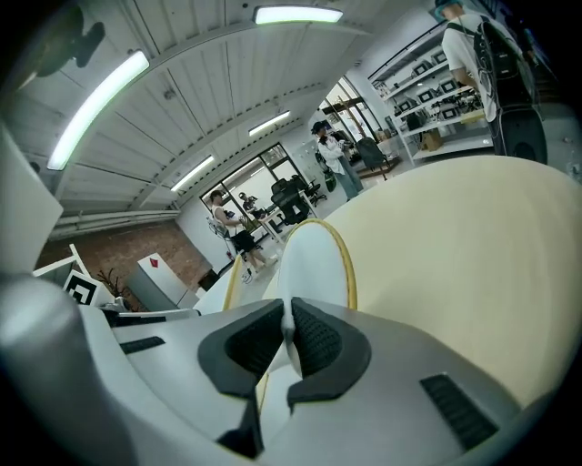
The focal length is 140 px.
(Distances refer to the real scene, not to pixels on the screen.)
**Work out how far the spot at pixel column 348, row 170 is from the spot at pixel column 383, row 281. Round it.**
Around 327 cm.

**how far is the spot at pixel column 160, row 265 from the spot at pixel column 200, row 143 in real life
Round it.**
Around 306 cm.

**Less than 190 cm from the camera: is that where the spot at pixel column 161, row 247 is?**
Nope.

**what is distance of the spot at pixel column 348, row 170 to the camera
Round it.**
Around 286 cm.

